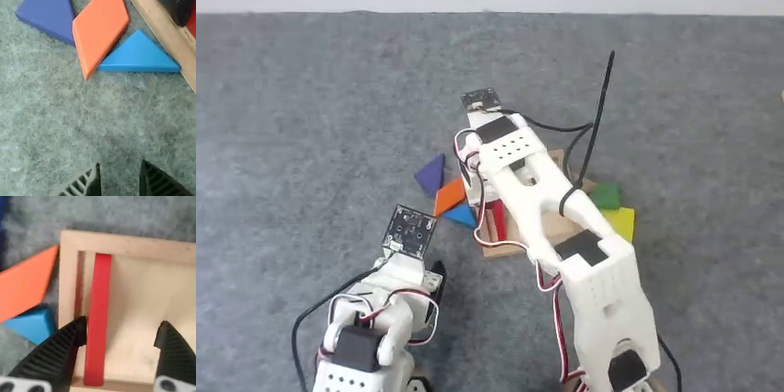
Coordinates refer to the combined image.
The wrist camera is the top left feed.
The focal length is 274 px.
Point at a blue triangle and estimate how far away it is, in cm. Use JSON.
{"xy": [137, 56], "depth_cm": 15.5}
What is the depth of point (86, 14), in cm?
15.6
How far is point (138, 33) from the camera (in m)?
0.158
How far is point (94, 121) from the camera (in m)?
0.157
